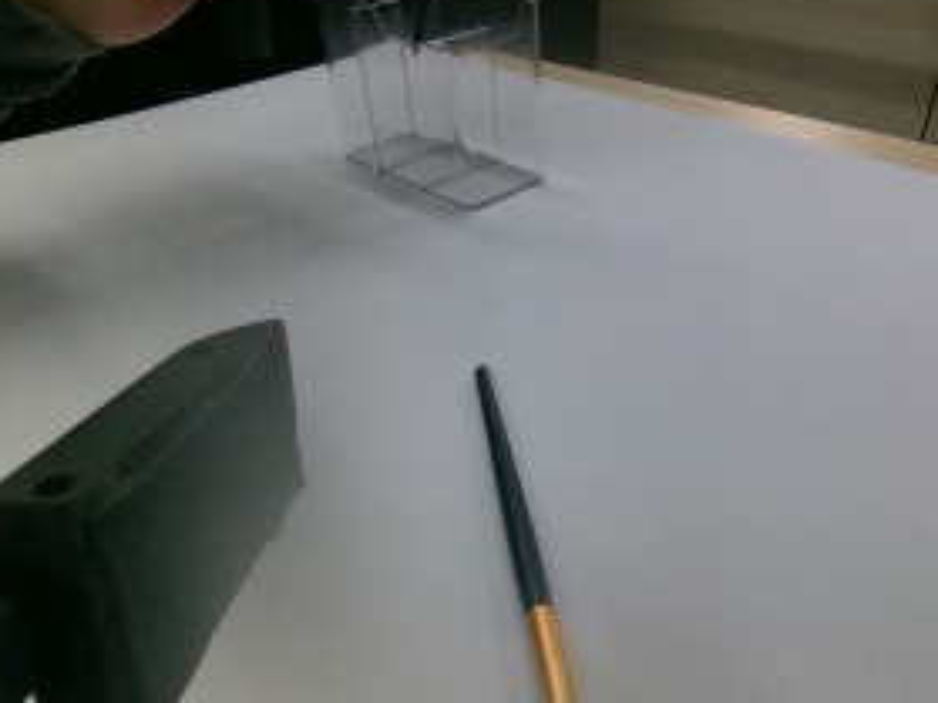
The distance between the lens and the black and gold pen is 8 in.
